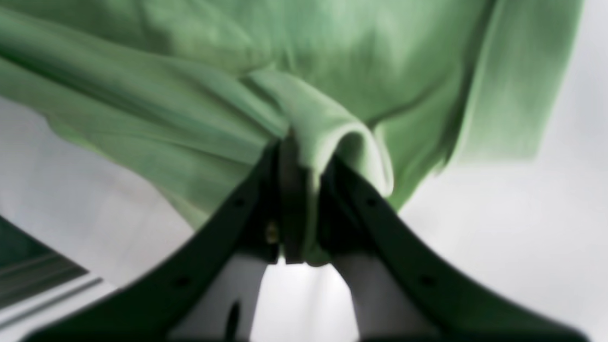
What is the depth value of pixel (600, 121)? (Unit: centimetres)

15.8

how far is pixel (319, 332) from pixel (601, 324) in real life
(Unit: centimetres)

17.1

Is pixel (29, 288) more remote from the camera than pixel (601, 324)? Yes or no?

yes

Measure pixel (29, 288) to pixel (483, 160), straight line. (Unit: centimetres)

37.2

